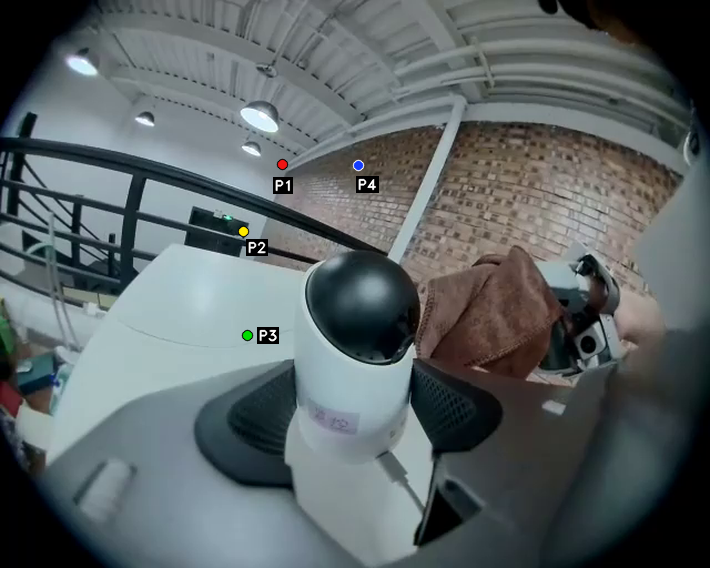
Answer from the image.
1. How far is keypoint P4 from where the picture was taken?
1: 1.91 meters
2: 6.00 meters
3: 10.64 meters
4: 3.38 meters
1
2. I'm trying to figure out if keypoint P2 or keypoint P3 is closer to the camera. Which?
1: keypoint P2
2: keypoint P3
2
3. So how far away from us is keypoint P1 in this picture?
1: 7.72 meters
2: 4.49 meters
2
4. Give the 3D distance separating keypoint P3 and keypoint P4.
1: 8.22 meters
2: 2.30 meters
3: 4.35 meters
2
